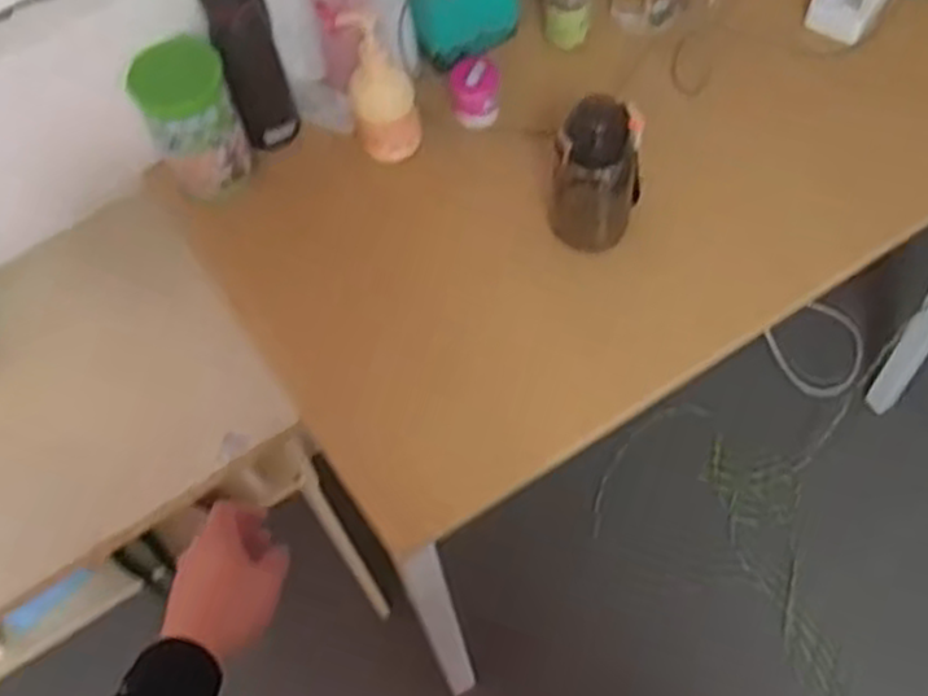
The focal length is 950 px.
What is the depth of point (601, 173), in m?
0.916
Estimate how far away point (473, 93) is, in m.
1.051
